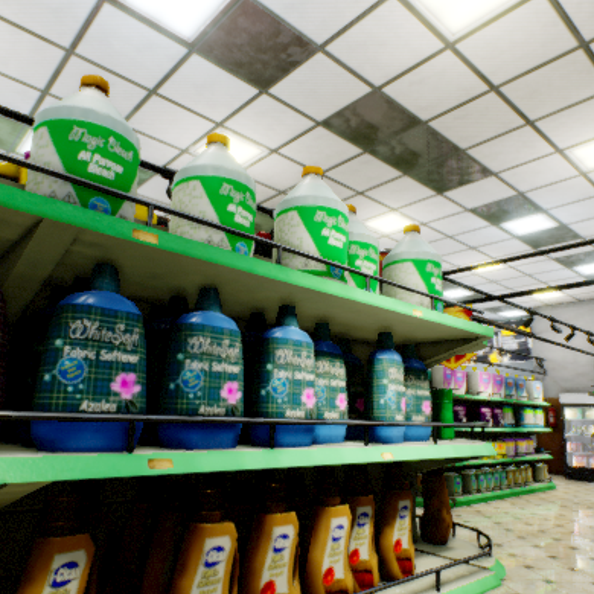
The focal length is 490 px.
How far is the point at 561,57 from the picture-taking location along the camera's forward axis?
4.99 meters

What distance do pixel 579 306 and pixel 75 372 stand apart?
15.7 metres

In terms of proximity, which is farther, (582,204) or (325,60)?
(582,204)

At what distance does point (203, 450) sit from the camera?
4.53 ft

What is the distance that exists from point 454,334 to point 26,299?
1882 millimetres

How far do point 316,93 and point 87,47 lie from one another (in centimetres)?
238

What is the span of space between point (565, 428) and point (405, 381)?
1320 centimetres

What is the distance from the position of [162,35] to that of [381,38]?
2098mm

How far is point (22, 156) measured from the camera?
23.5 feet

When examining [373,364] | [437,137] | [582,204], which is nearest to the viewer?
[373,364]

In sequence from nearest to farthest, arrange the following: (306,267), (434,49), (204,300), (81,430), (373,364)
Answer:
(81,430) < (204,300) < (306,267) < (373,364) < (434,49)

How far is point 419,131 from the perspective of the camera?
6.28 m

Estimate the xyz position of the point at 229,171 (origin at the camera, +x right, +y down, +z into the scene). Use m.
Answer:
(-0.24, -0.43, 1.75)

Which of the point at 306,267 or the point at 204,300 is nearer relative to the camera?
the point at 204,300

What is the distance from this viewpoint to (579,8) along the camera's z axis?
14.5 ft

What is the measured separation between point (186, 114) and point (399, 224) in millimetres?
4554

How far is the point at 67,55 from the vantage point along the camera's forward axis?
17.0ft

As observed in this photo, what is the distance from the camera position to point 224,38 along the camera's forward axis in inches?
193

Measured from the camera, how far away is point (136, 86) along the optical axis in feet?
18.4

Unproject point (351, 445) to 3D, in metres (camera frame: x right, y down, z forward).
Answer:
(0.21, 0.58, 1.85)

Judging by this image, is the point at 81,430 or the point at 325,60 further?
the point at 325,60

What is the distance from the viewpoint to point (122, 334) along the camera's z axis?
1.29m

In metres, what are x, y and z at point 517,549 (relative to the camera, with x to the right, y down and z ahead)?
(2.57, 2.96, 5.50)
